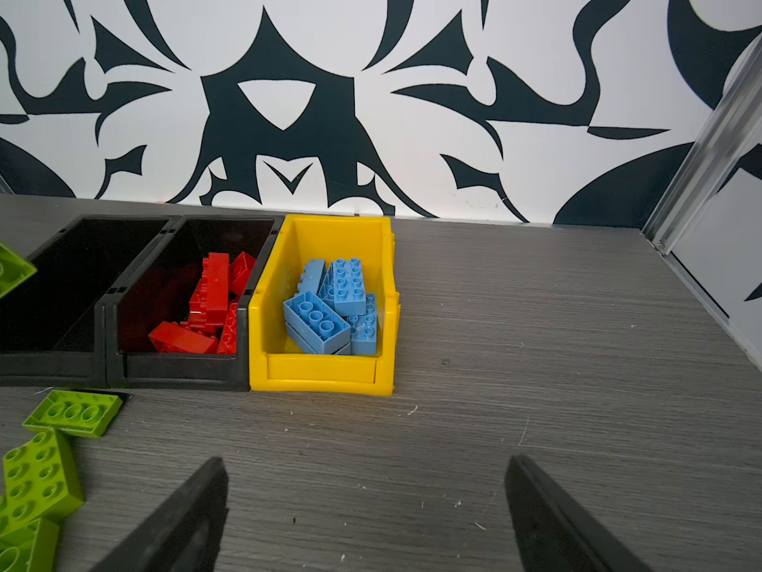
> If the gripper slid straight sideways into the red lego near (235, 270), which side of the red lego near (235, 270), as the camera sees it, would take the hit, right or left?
right
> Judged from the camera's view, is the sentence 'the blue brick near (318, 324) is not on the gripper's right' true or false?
true
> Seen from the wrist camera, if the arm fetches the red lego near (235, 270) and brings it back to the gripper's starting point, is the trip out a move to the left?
yes
